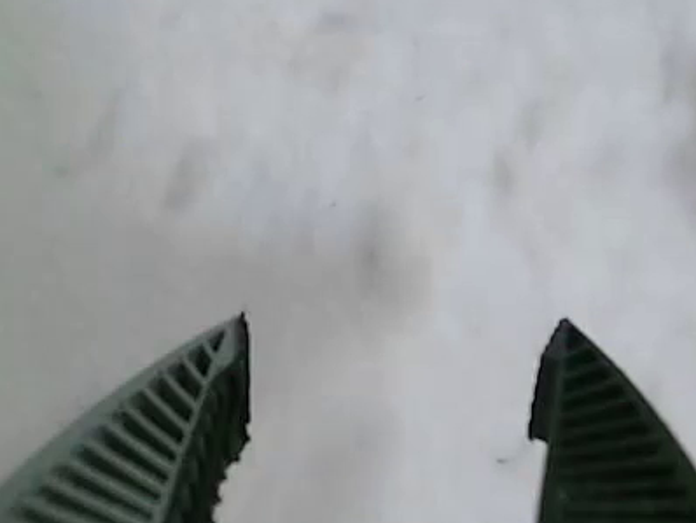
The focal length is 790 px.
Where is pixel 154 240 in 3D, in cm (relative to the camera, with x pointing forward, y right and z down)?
(15.2, -3.7, -0.4)

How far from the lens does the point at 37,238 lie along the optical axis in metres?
0.153

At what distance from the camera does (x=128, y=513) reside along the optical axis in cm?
8.6

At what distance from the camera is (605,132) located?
0.483ft

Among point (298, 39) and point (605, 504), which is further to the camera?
point (298, 39)

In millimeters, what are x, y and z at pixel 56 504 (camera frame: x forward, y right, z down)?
(86, -31, 26)

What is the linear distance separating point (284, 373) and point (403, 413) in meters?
0.023

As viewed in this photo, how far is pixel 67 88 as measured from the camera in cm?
15.4

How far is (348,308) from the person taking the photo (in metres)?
0.149

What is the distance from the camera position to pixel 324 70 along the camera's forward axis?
151 mm

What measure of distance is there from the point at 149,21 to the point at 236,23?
0.018m

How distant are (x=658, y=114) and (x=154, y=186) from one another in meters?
0.094

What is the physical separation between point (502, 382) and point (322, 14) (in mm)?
76

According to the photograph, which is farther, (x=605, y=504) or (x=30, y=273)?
(x=30, y=273)

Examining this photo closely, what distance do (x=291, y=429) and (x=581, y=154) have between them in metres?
0.073

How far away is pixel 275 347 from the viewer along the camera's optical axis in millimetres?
150

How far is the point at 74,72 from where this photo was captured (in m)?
0.154

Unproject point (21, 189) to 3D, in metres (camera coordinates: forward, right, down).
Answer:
(0.154, -0.065, -0.014)

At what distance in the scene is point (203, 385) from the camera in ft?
0.344

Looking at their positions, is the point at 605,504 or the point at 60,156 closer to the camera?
the point at 605,504

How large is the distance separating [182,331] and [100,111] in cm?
4.7
